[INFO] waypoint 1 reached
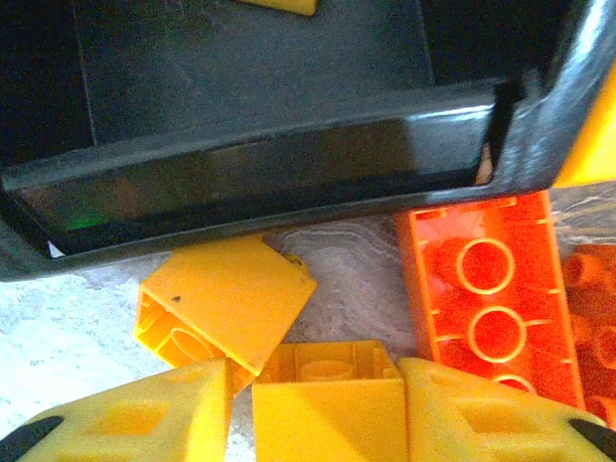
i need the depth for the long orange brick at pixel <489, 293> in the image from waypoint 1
The camera is separated from the long orange brick at pixel <489, 293> in the image from waypoint 1 by 9.0 cm.
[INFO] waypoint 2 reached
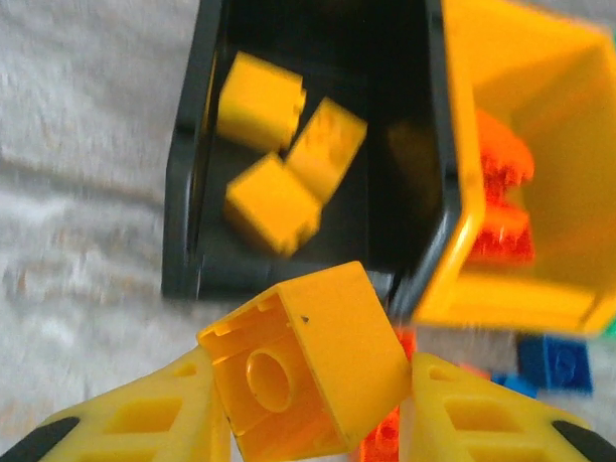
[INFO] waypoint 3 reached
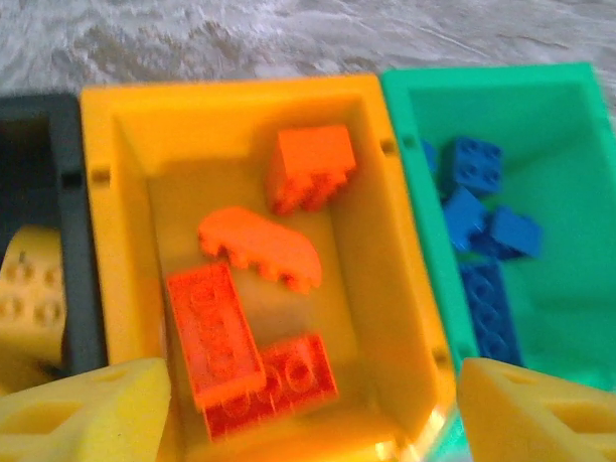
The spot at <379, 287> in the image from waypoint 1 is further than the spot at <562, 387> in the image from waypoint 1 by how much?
The depth gap between the spot at <562, 387> in the image from waypoint 1 and the farther spot at <379, 287> in the image from waypoint 1 is 2.3 cm.
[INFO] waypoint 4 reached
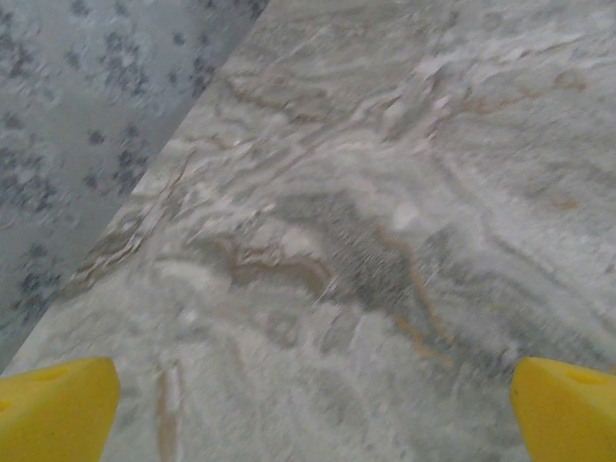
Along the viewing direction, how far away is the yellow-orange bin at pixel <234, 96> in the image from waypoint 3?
The scene depth at the yellow-orange bin at pixel <234, 96> in the image from waypoint 3 is 15.6 cm.
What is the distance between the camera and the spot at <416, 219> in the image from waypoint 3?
The z-distance from the camera to the spot at <416, 219> in the image from waypoint 3 is 16.4 cm.
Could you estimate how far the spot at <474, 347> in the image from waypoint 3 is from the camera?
The z-distance from the camera to the spot at <474, 347> in the image from waypoint 3 is 15.5 cm.
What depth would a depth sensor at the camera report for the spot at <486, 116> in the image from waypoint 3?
The z-distance from the camera to the spot at <486, 116> in the image from waypoint 3 is 21.9 cm.
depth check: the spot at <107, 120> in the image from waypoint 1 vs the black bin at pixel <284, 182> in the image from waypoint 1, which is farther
From the camera's viewpoint, the farther of the spot at <107, 120> in the image from waypoint 1 and the black bin at pixel <284, 182> in the image from waypoint 1 is the spot at <107, 120> in the image from waypoint 1.
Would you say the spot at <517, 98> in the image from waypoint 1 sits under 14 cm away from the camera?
yes
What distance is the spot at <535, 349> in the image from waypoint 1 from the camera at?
The z-distance from the camera to the spot at <535, 349> in the image from waypoint 1 is 9.5 cm.
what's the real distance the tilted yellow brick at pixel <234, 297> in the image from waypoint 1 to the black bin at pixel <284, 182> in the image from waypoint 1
Measured point to point, the tilted yellow brick at pixel <234, 297> in the image from waypoint 1 and the black bin at pixel <284, 182> in the image from waypoint 1 are 3.3 cm apart.
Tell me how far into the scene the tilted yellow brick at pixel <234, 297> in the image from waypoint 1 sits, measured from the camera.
The tilted yellow brick at pixel <234, 297> in the image from waypoint 1 is at a depth of 9.2 cm.
